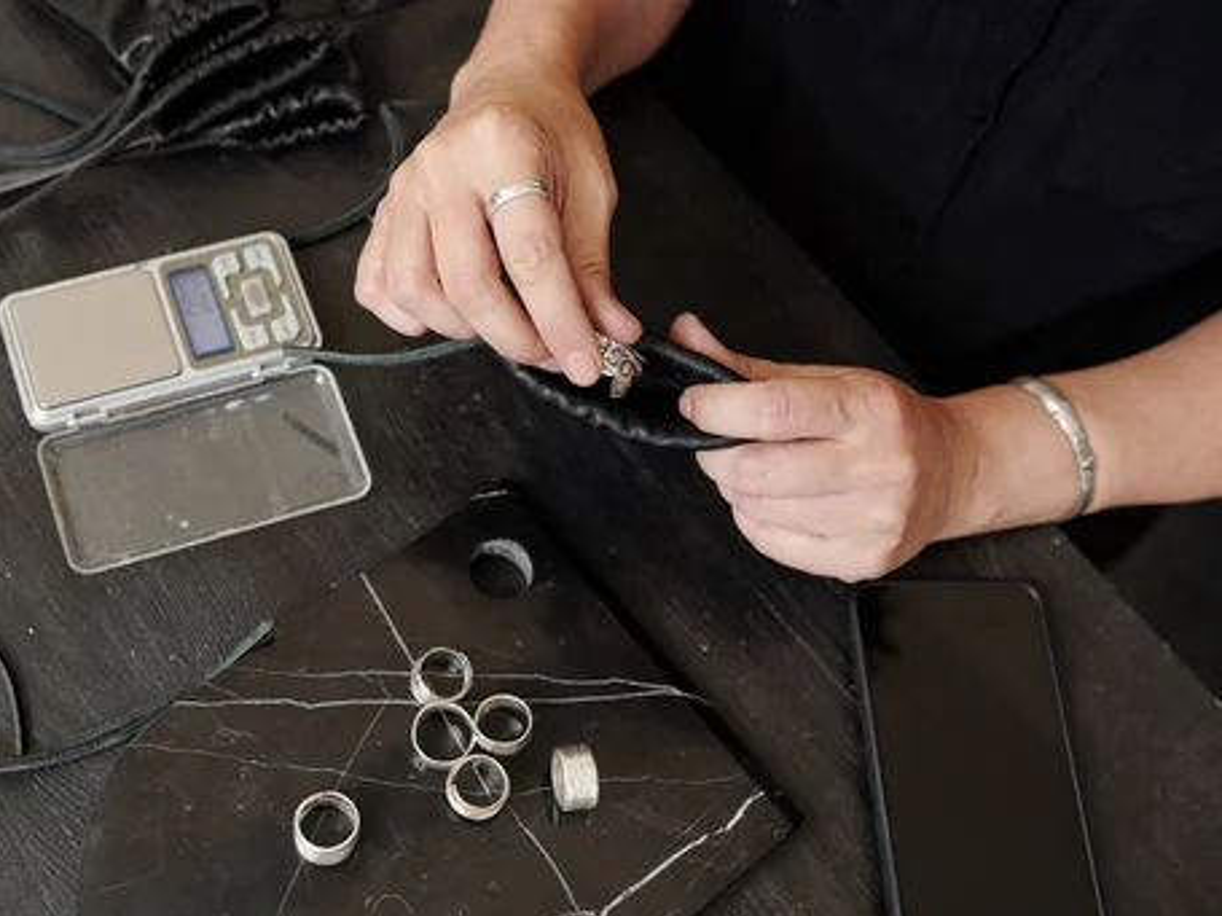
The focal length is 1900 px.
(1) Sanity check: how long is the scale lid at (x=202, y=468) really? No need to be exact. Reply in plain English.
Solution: The maximum extent of the scale lid at (x=202, y=468) is roughly 11 cm.
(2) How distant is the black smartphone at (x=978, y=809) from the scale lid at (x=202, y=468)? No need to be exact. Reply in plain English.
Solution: The Euclidean distance from the scale lid at (x=202, y=468) to the black smartphone at (x=978, y=809) measures 29 cm.
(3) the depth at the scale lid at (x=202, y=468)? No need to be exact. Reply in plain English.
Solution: The scale lid at (x=202, y=468) sits 66 cm from the camera.
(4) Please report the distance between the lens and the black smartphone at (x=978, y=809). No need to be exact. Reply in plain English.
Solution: The photo places the black smartphone at (x=978, y=809) at a depth of 63 cm.
